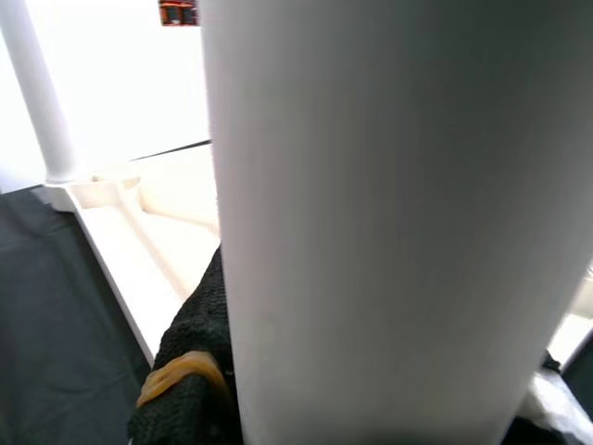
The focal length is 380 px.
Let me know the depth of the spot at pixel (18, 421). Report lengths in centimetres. 20.6 cm
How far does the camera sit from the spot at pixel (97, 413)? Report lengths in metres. 0.212 m
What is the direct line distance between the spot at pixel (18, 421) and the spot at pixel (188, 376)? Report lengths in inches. 8.6 in
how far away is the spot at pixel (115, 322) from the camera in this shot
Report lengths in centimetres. 26.9 cm
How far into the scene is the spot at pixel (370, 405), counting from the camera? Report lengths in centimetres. 5.9 cm
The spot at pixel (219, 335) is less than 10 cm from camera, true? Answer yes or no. yes
